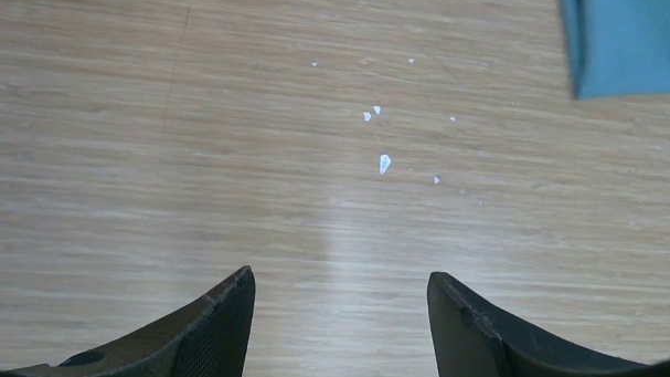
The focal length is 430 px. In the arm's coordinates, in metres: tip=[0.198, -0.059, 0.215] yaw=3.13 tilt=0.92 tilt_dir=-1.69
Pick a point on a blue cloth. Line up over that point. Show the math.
Blue cloth: pixel (634, 12)
Going straight down, the gripper lands at: (310, 259)
Offset right in the image ≈ 0.285 m
Offset up in the image ≈ 0.218 m
Image right, in the arm's axes = (cos(yaw), sin(yaw)) = (cos(3.13), sin(3.13)) = (-1.000, 0.012)
Image up, in the arm's axes = (-sin(yaw), cos(yaw)) = (-0.012, -1.000)
Move = offset right × image right + offset up × image up = 0.285 × (-1.000, 0.012) + 0.218 × (-0.012, -1.000) = (-0.288, -0.215) m
New position = tip + move = (0.198, -0.059) + (-0.288, -0.215) = (-0.090, -0.274) m
Distance to move = √((-0.288)² + (-0.215)²) = 0.359 m
Already lined up (within 0.02 m)? 0.359 ≥ 0.02, so no
